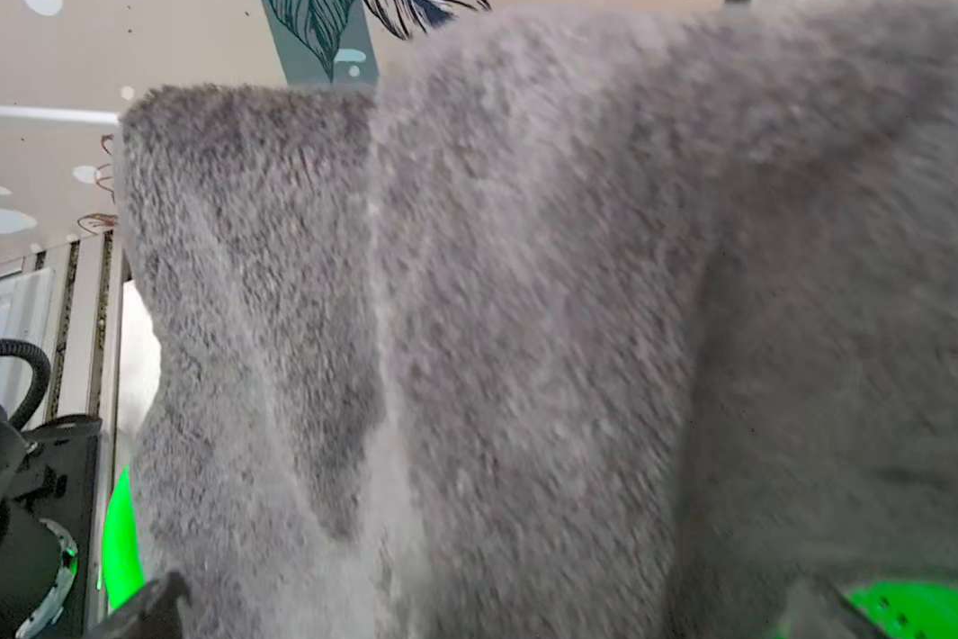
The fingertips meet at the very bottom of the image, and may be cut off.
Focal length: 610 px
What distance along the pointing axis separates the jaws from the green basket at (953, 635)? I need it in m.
0.083

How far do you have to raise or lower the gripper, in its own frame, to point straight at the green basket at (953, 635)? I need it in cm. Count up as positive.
-12.9

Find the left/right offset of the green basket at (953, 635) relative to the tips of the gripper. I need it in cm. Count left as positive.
-17.4

